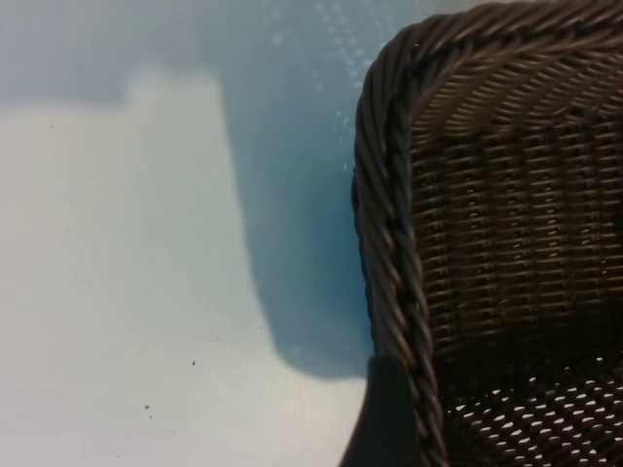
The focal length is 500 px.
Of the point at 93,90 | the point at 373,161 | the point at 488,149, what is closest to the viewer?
the point at 373,161

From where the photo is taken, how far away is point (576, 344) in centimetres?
26.8

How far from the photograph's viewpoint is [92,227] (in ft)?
0.695

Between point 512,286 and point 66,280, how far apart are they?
0.684ft

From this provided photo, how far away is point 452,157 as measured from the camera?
0.783ft

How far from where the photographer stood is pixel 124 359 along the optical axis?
21.9 cm

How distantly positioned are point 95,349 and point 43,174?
76mm

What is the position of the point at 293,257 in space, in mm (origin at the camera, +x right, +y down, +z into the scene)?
(-12, 18, 240)

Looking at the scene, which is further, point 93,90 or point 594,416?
point 594,416

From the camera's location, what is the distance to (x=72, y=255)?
0.210 m

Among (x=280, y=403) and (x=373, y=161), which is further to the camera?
(x=280, y=403)

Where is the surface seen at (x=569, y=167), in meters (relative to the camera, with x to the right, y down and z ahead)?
(0.128, -0.027, 0.258)

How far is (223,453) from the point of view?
0.236 m

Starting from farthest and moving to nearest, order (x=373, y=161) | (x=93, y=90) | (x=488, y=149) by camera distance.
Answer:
(x=488, y=149) > (x=93, y=90) > (x=373, y=161)

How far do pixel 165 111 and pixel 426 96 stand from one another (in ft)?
0.392

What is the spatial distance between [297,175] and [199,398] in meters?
0.112

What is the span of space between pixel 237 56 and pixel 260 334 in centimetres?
12.7

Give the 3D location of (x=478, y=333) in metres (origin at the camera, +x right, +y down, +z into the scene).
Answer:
(0.081, 0.057, 0.255)

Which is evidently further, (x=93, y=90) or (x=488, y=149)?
(x=488, y=149)

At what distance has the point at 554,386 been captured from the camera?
10.13 inches

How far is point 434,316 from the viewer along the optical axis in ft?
0.816

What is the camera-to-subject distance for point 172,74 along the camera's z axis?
217 millimetres

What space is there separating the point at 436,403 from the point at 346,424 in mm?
108
